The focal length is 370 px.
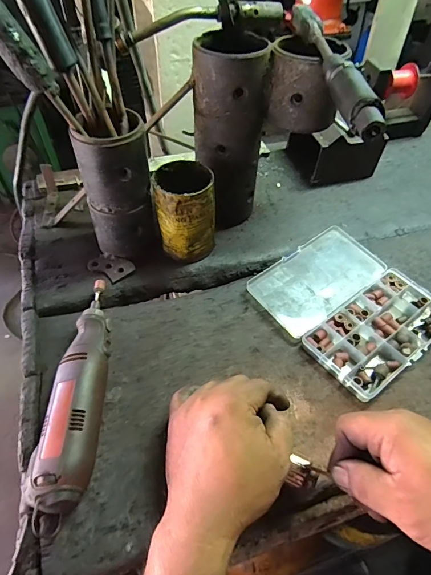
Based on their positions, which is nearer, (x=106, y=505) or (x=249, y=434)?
(x=249, y=434)

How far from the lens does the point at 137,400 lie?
0.40 metres

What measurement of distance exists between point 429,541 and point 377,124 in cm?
28.9

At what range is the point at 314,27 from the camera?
0.41 metres

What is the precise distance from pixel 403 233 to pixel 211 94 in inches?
13.79

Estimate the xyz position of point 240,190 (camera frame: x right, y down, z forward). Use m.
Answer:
(0.036, -0.136, 0.526)

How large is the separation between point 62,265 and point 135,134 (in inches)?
8.40

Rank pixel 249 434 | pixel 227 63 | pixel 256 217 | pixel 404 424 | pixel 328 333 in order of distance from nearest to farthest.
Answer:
pixel 404 424 < pixel 249 434 < pixel 227 63 < pixel 328 333 < pixel 256 217

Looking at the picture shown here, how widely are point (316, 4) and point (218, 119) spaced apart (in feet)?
1.81

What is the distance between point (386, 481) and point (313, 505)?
0.13m

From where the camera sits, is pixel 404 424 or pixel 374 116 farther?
pixel 374 116

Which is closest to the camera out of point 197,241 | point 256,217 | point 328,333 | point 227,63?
point 227,63

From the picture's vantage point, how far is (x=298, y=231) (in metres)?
0.56

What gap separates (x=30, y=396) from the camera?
15.21 inches

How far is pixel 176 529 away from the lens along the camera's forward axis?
271 millimetres

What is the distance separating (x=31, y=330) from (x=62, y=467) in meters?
0.18

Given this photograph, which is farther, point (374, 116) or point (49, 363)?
point (49, 363)

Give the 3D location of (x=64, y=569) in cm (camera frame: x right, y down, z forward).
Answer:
(-12.1, 22.6, 29.9)

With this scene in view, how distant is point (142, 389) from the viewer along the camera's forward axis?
0.41m

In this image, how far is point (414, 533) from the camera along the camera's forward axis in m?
0.23

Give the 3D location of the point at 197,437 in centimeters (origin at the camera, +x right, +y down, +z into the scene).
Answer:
(-1.4, 12.0, 30.0)

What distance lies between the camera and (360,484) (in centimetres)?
26.4

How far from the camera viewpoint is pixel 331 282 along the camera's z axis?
49.7 cm
